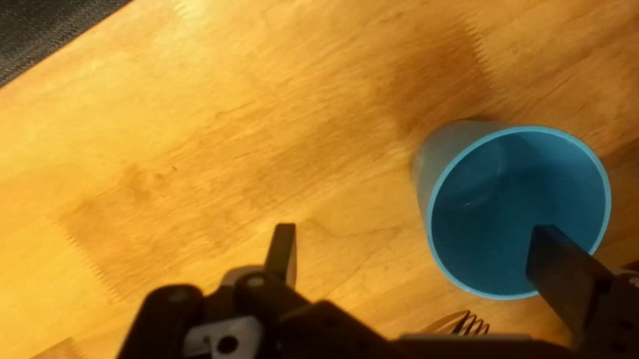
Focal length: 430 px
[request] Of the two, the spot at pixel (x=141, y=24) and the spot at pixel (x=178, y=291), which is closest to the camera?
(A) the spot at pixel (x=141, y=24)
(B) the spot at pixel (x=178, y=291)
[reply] B
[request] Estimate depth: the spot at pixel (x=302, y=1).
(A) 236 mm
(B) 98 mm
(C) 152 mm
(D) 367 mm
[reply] A
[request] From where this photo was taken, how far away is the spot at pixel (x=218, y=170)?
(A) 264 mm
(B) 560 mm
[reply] A
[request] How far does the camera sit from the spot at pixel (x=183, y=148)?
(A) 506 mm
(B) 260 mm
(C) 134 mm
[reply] B
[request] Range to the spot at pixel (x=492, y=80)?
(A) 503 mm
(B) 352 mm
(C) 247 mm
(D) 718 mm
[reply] C
